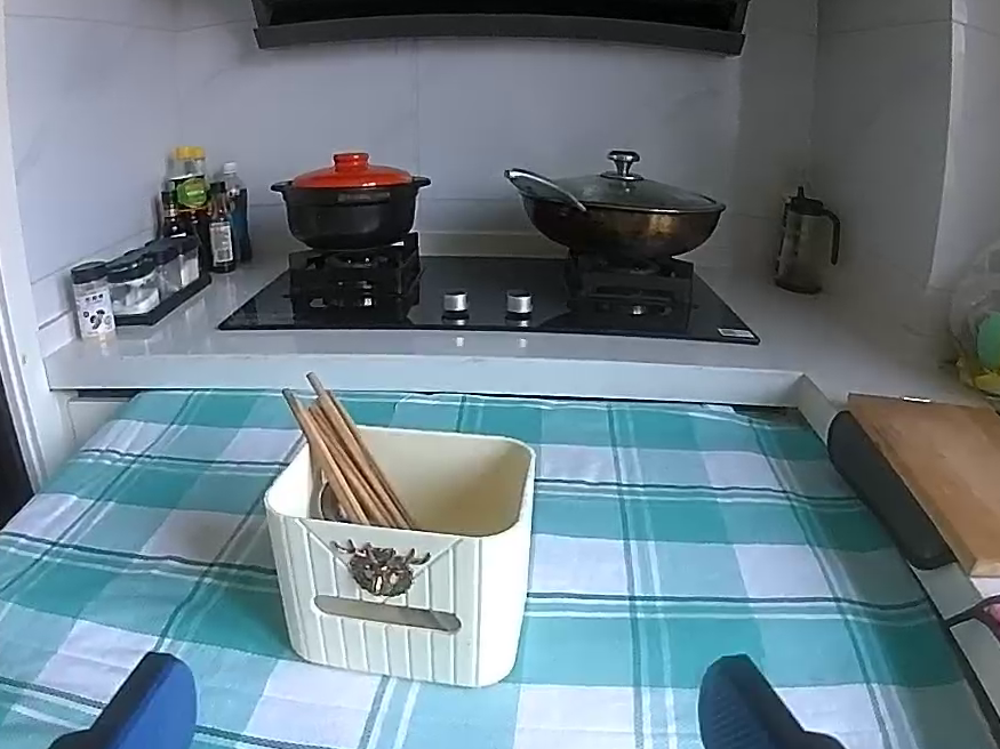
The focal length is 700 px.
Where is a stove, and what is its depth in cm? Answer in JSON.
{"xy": [397, 287], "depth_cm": 107.5}
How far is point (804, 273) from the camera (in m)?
1.18
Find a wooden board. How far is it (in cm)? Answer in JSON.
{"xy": [993, 498], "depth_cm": 50.1}
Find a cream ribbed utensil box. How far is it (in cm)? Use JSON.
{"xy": [422, 606], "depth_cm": 43.1}
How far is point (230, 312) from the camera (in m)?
1.05
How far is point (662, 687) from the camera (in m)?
0.45
